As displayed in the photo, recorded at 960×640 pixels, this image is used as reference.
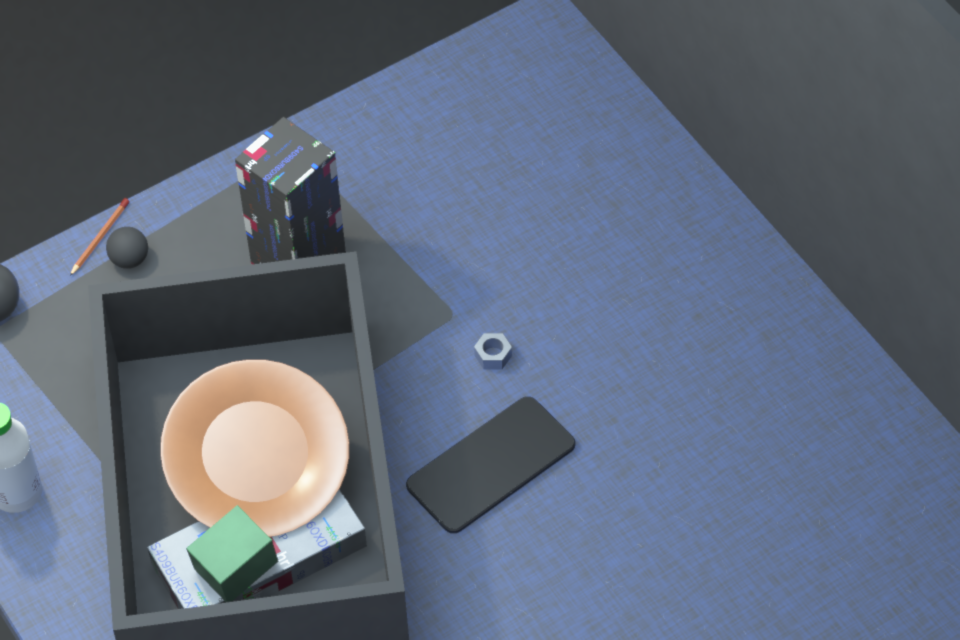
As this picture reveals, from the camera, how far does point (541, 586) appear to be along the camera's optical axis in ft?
8.539

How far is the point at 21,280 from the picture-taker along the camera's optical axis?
282.2cm

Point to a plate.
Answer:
(255, 445)

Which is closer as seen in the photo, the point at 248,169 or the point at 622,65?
the point at 248,169

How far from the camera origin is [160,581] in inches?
102.83

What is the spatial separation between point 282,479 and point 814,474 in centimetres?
51.0

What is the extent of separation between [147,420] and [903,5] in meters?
0.850

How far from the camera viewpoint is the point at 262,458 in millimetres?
2629

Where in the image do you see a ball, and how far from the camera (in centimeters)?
[127,247], 279.4 centimeters

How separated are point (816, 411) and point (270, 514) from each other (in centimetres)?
54.4

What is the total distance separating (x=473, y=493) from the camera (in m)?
2.653

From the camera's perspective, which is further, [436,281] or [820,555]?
[436,281]

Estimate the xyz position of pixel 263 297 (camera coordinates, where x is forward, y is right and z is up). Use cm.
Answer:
(270.2, -21.1, 2.2)

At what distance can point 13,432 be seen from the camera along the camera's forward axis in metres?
2.583

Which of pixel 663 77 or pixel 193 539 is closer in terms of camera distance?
pixel 193 539

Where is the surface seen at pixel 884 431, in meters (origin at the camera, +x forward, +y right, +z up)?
(2.692, 0.393, -0.108)

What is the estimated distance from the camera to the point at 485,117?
2.930 metres

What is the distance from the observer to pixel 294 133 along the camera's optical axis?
2.679m

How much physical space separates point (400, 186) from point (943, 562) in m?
0.691
